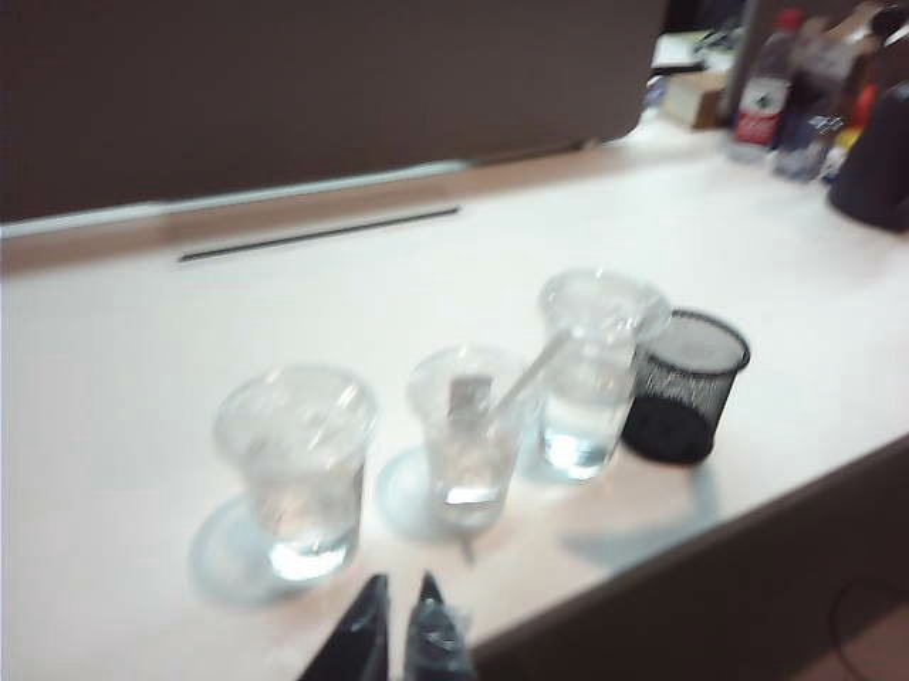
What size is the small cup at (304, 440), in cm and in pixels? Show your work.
Real size ≈ 13.8 cm
Opposite edges: (273, 371), (354, 551)
Size in the image = √((354 − 273)² + (551 − 371)²) = 197 px
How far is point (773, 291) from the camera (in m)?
0.782
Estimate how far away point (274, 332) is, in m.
0.666
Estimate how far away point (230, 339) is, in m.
0.654
